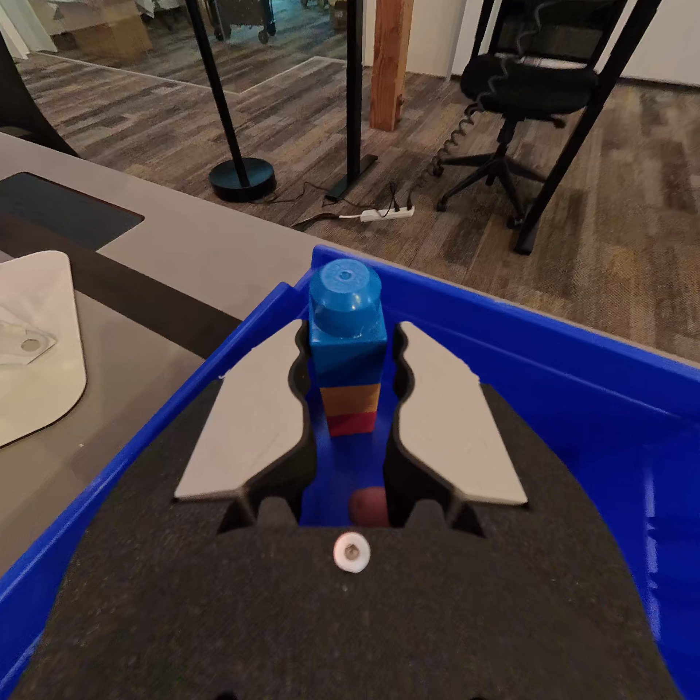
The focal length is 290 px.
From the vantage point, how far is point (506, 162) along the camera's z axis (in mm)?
1543

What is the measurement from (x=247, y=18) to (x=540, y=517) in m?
5.529

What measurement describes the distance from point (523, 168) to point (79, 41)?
200.23 inches

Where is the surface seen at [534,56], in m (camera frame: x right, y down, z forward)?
(0.864, -1.372, 1.374)

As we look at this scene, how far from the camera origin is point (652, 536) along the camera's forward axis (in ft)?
0.432

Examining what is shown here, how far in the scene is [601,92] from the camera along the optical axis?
3.547 feet

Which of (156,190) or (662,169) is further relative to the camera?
(662,169)

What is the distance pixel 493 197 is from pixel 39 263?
1980mm

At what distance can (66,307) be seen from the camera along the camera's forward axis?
276 millimetres

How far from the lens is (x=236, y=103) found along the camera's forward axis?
8.299 ft

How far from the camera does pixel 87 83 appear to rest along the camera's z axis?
110.70 inches

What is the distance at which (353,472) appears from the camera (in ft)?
0.644

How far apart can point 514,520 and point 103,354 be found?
313mm

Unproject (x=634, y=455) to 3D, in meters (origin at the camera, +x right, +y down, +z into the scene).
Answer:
(0.153, 0.057, 0.158)

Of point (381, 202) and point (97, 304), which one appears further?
point (381, 202)

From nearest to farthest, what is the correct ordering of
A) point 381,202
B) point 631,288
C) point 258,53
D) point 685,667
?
point 685,667, point 631,288, point 381,202, point 258,53

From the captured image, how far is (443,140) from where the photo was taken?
2124mm
